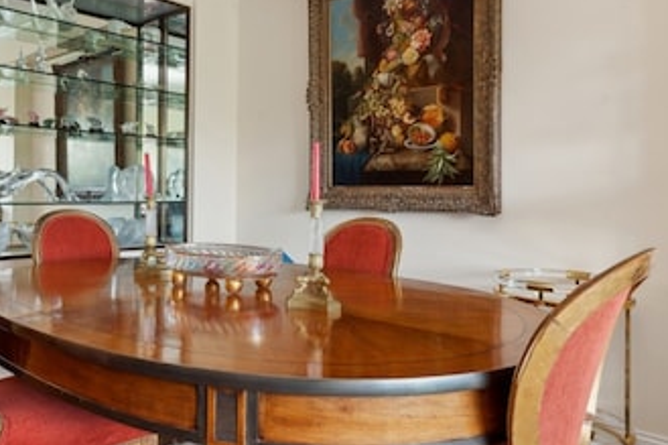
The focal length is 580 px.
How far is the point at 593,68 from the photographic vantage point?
2.68 meters

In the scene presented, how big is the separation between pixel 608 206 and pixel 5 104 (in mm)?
3083

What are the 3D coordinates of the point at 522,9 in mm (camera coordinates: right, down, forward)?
(872, -1015, 2854)

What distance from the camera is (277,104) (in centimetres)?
389

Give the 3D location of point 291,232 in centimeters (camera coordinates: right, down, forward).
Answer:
(-30, 6, 382)

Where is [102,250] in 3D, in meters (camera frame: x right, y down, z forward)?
(-1.09, 0.13, 2.61)

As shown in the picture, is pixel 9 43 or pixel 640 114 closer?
pixel 640 114

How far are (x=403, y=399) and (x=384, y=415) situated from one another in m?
0.04

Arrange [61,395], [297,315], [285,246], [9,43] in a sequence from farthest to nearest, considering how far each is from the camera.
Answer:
[285,246]
[9,43]
[297,315]
[61,395]

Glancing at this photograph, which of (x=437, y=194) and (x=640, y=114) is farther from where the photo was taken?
(x=437, y=194)

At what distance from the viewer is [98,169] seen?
351cm

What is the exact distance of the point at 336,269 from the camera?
2.57m

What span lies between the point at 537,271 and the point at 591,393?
4.92 ft

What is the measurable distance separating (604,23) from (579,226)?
88cm

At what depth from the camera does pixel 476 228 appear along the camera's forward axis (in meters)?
3.04

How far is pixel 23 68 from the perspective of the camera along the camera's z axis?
3112 mm

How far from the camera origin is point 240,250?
6.45 feet

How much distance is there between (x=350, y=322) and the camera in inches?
56.1

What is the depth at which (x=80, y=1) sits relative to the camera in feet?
10.9

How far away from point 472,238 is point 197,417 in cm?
222

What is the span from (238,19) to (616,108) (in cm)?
260

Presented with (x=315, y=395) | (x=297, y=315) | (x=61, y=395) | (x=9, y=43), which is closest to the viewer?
(x=315, y=395)

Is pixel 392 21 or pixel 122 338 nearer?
pixel 122 338
